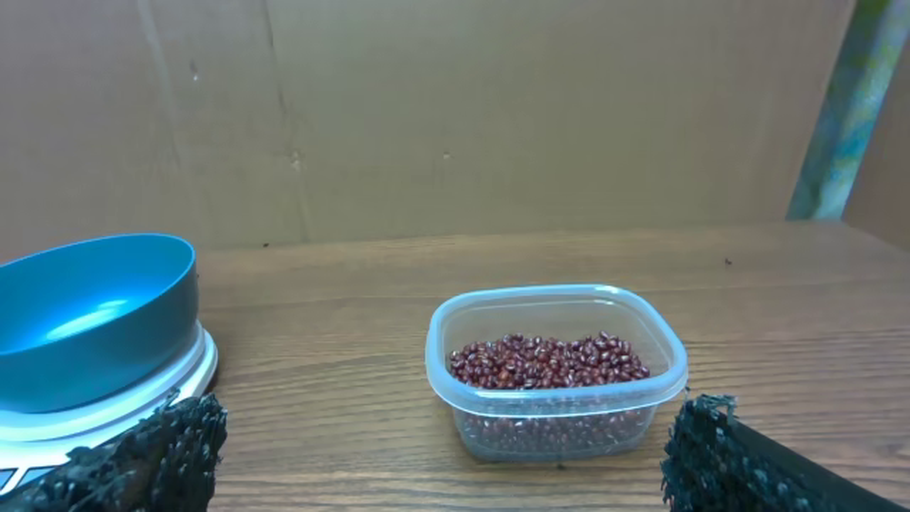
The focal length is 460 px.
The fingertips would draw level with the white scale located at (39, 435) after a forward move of 14 centimetres.
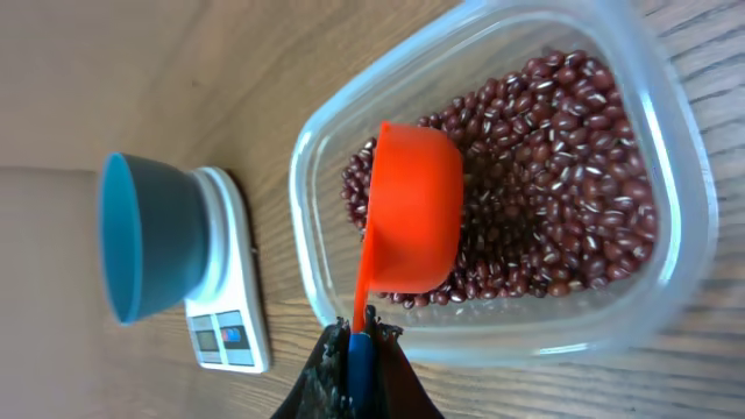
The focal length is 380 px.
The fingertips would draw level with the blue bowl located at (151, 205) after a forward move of 22 centimetres.
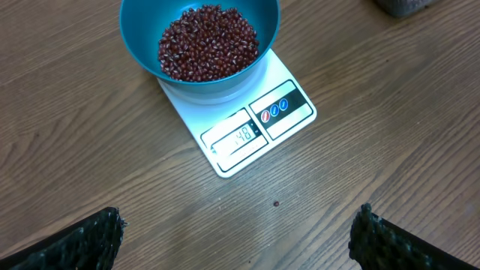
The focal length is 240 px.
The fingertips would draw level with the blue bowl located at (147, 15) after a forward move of 24 centimetres.
